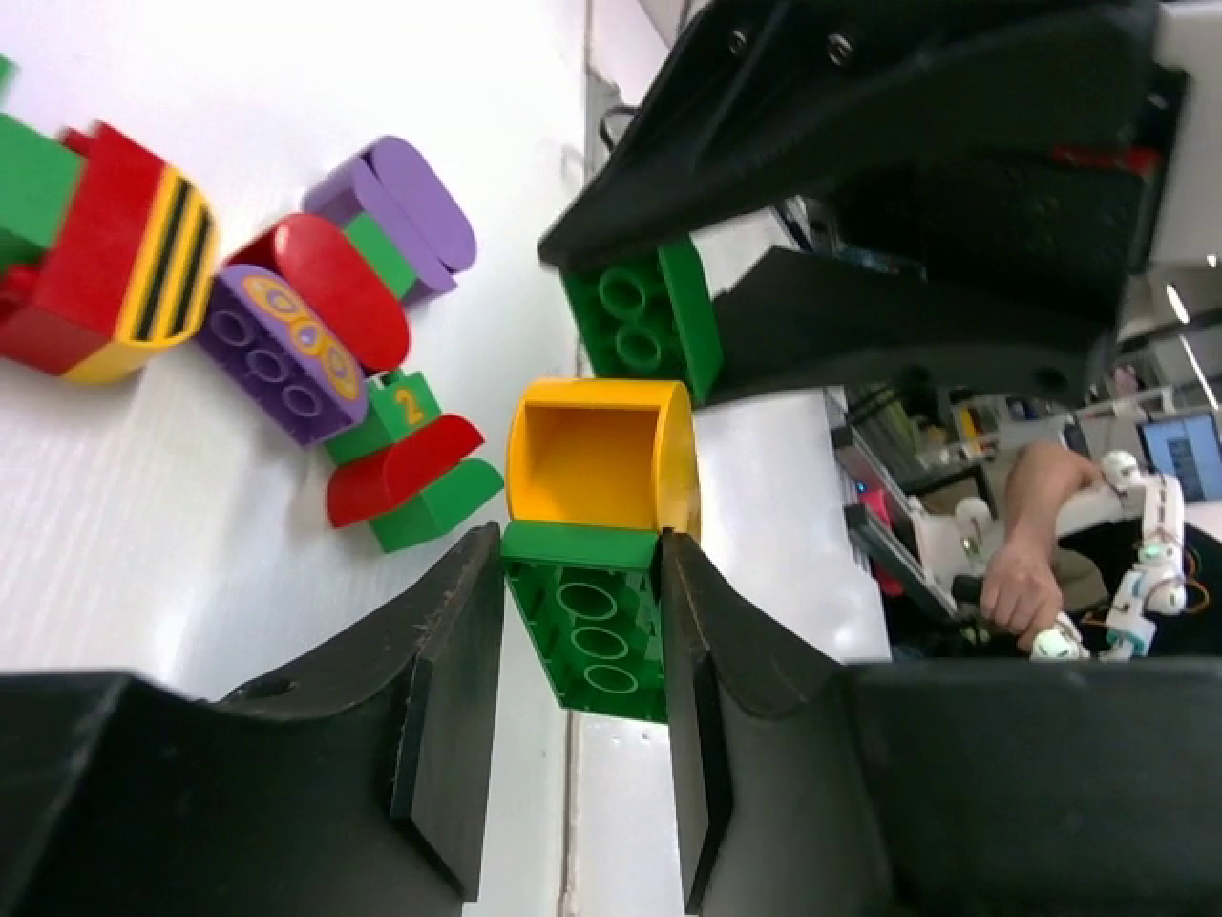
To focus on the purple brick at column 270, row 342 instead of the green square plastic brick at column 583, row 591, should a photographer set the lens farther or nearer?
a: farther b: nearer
a: farther

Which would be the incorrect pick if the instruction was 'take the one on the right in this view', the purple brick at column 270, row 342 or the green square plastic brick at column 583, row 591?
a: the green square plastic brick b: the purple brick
b: the purple brick

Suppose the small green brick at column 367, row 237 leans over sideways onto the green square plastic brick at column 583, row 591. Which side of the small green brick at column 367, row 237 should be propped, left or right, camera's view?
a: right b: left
a: right

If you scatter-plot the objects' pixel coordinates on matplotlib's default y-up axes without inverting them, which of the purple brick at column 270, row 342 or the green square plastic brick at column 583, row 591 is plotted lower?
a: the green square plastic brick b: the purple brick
b: the purple brick

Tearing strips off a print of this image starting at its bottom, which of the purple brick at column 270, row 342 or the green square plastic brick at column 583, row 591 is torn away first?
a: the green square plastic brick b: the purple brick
a: the green square plastic brick

